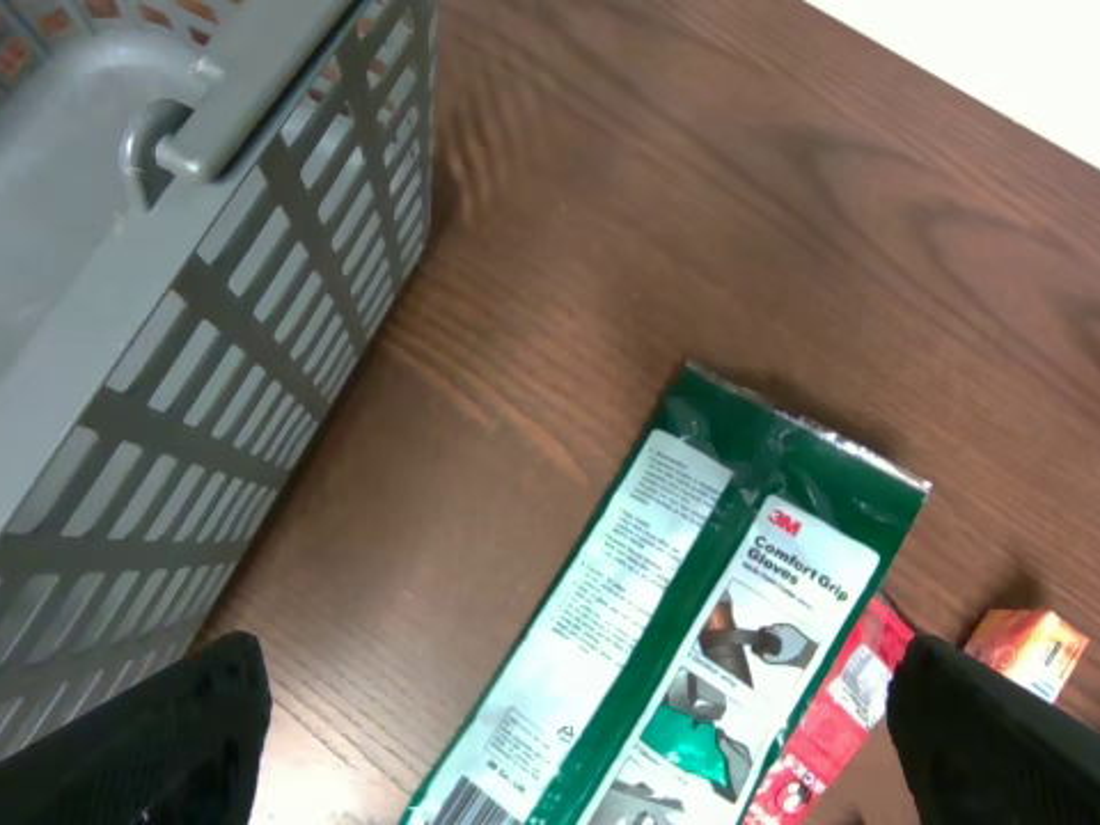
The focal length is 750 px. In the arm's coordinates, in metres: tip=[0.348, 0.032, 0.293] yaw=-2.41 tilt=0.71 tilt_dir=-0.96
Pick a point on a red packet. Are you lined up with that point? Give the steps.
Red packet: pixel (846, 711)
Where the gripper would land if lowered vertically: (506, 617)
Error right in the image: about 0.164 m
Error up in the image: about -0.042 m
Image right, in the arm's axes = (cos(yaw), sin(yaw)) = (cos(-2.41), sin(-2.41)) = (-0.744, -0.668)
Image up, in the arm's axes = (-sin(yaw), cos(yaw)) = (0.668, -0.744)
Move = error right * image right + error up * image up = 0.164 * (-0.744, -0.668) + (-0.042) * (0.668, -0.744) = (-0.150, -0.078) m
Target = tip + move = (0.348, 0.032) + (-0.150, -0.078) = (0.198, -0.046) m
Distance to move = sqrt((-0.150)^2 + (-0.078)^2) = 0.169 m
Lined up (within 0.02 m)? 0.169 >= 0.02, so no
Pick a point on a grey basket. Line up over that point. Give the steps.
Grey basket: pixel (122, 264)
Where the gripper would land if lowered vertically: (506, 617)
Error right in the image: about -0.092 m
Error up in the image: about 0.080 m
Image right, in the arm's axes = (cos(yaw), sin(yaw)) = (cos(-2.41), sin(-2.41)) = (-0.744, -0.668)
Image up, in the arm's axes = (-sin(yaw), cos(yaw)) = (0.668, -0.744)
Move = error right * image right + error up * image up = -0.092 * (-0.744, -0.668) + 0.080 * (0.668, -0.744) = (0.122, 0.002) m
Target = tip + move = (0.348, 0.032) + (0.122, 0.002) = (0.470, 0.034) m
Distance to move = sqrt(0.122^2 + 0.002^2) = 0.122 m
Lined up before the move (within 0.02 m)? 0.122 >= 0.02, so no
